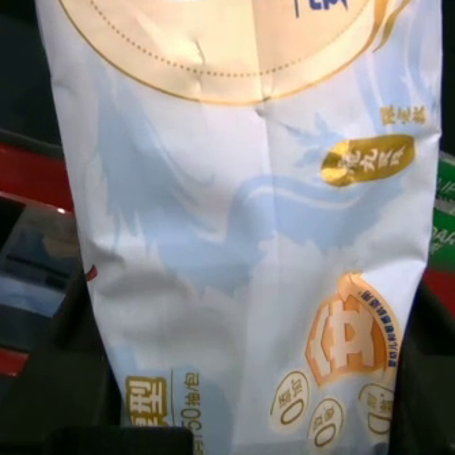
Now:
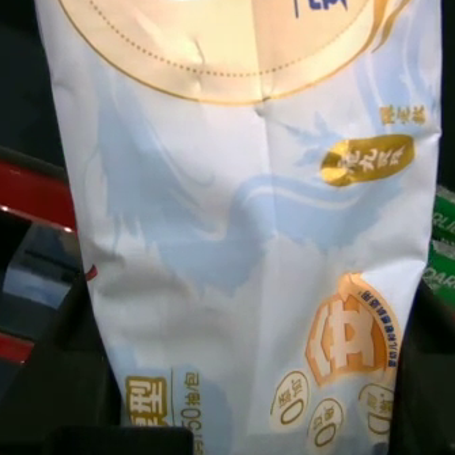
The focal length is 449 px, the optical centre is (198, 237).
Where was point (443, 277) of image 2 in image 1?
[445, 235]
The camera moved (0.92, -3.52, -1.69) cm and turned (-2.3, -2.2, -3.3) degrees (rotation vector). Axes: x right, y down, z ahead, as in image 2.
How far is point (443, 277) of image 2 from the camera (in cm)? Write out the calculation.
Match in image 1: (445, 235)
Lens distortion: small
With the camera's turn undone = (445, 235) rotated by (2.3, 2.2, 3.3) degrees = (468, 232)
Disparity in y = 232 − 277 = -45 px
Pixels from centre = 232 − 237 = -5 px
Depth = (focal length × move down − pixels from centre × move ahead) ÷ disparity = (449 × (-3.52) − (-5) × (-1.69)) ÷ (-45) = (-1580.48 − 8.45) ÷ (-45) = -1588.93 ÷ (-45) = 35.3 cm
